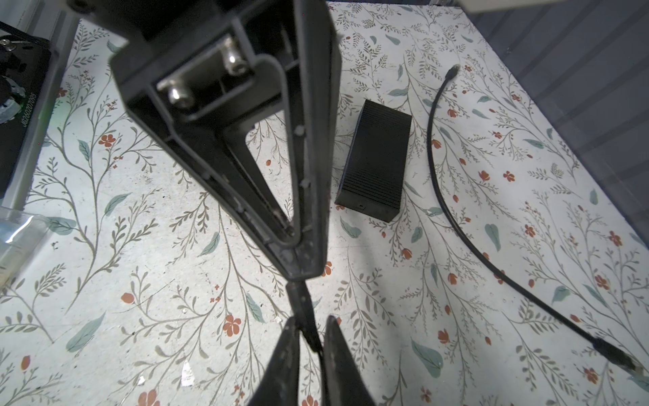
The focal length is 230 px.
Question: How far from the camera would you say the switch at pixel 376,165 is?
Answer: about 26.1 cm

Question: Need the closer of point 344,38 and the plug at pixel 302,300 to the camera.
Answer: the plug at pixel 302,300

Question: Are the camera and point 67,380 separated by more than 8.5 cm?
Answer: yep

